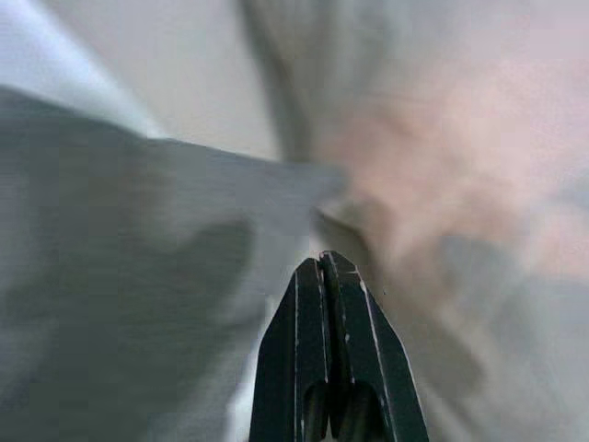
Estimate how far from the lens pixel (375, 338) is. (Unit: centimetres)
Roughly 7.4 cm.
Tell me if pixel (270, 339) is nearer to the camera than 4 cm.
No
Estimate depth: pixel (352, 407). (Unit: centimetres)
Roughly 6.8 cm.
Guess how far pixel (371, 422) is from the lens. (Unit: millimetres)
66 mm, roughly.
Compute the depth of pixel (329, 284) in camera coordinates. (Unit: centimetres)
It's roughly 8.9 cm from the lens.
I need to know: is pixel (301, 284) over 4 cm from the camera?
Yes
